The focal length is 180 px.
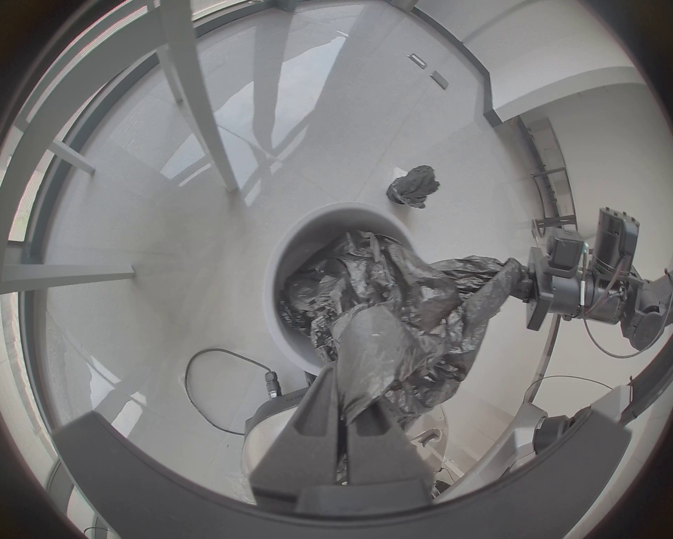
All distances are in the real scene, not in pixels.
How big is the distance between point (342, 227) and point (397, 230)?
0.075m

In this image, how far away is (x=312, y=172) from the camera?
1.422ft

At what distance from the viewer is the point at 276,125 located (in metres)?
0.392

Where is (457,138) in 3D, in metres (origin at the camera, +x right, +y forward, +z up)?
(0.591, 0.655, 0.642)

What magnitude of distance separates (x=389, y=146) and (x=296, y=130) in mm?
304

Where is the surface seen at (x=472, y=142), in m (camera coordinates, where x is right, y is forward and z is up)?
(0.739, 0.706, 0.696)

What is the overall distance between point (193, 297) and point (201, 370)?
0.611 ft

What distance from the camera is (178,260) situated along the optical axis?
332mm

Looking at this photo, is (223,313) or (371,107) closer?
(223,313)

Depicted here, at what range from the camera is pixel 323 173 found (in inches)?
17.45

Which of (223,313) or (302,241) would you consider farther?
(223,313)

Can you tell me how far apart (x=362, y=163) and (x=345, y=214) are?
14.41 inches

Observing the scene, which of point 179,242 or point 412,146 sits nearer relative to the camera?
point 179,242

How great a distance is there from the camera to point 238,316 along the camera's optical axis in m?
0.385

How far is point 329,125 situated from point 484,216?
2.680 ft

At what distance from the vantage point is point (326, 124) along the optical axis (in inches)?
17.28

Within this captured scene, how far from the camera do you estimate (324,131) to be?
438 mm

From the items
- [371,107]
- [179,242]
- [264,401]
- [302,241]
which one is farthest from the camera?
[371,107]

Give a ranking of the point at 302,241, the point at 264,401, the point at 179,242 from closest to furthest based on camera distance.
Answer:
1. the point at 302,241
2. the point at 179,242
3. the point at 264,401

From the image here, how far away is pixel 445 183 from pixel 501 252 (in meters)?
0.586

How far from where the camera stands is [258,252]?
39.7cm

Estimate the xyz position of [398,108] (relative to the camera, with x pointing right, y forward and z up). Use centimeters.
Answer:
(23.7, 52.7, 62.1)

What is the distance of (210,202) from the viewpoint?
35.2 centimetres
